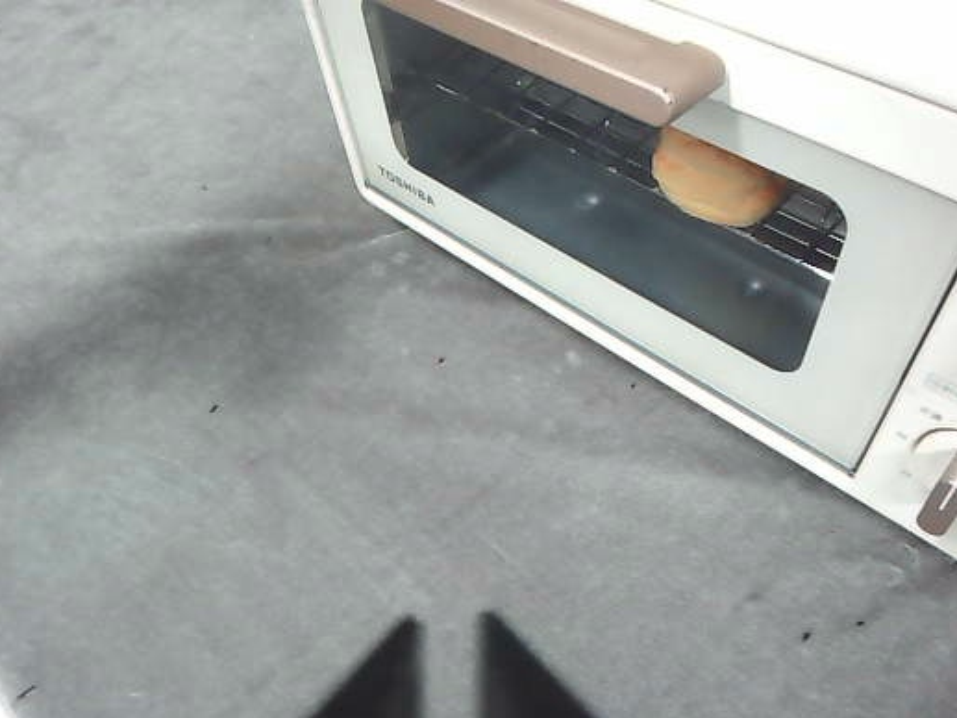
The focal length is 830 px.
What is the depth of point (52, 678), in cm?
37.1
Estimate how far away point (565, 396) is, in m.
0.414
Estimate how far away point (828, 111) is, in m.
0.228
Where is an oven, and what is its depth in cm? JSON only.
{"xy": [876, 400], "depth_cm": 29.4}
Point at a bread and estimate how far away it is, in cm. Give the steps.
Location: (719, 182)
Opposite edges: (651, 155), (770, 212)
Apparent size = √((770 − 651)² + (212 − 155)²) = 132 px
Physical size ≈ 4.9 cm
Depth = focal length × physical size ÷ apparent size = 830 × 4.9 ÷ 132 = 30.8 cm
